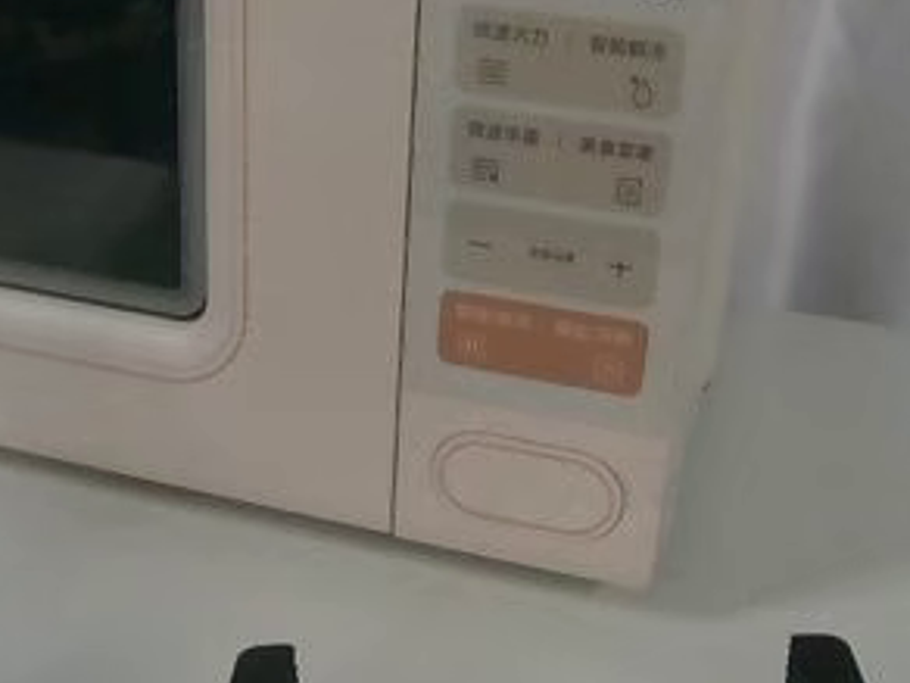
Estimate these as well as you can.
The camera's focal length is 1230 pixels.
Query: Give the depth of the wide cream pill button at x=534, y=478 relative to the camera. Report lengths in centimetres.
Result: Roughly 35.8 cm.
Query: Tell me the actual length of the wide cream pill button at x=534, y=478. Report lengths in centimetres.
Result: Roughly 5.7 cm.
